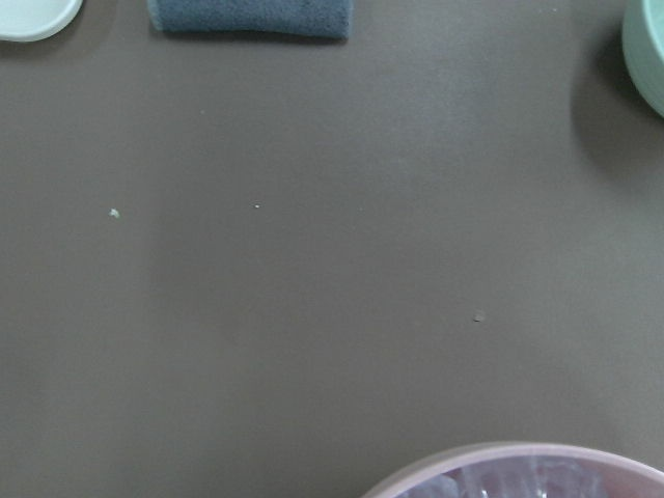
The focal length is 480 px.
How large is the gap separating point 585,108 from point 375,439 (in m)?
0.229

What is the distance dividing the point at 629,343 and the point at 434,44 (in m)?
0.208

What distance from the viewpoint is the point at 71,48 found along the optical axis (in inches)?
11.79

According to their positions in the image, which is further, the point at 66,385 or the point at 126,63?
the point at 126,63

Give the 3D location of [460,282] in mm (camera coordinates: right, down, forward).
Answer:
(72, 20, 274)

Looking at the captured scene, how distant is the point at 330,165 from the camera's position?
0.936 ft

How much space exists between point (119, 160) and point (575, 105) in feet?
0.903

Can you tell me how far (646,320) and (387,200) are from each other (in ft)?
0.525

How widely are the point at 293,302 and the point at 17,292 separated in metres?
0.160

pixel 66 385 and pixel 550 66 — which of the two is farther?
pixel 550 66

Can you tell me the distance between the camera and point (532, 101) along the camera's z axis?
28.8cm

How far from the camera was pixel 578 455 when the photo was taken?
0.547 feet

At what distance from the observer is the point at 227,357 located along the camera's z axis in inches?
10.63

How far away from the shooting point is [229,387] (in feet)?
0.877

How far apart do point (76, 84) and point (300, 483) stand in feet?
0.889

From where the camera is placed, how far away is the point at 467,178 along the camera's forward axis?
28.2 cm

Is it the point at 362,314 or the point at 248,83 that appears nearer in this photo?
the point at 362,314

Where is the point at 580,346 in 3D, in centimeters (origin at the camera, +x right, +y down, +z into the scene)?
(13.8, 5.5, 26.7)

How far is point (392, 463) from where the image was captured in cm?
26.0

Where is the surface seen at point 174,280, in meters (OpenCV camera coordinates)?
(-0.091, 0.019, 0.277)

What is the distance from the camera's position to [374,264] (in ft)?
0.906
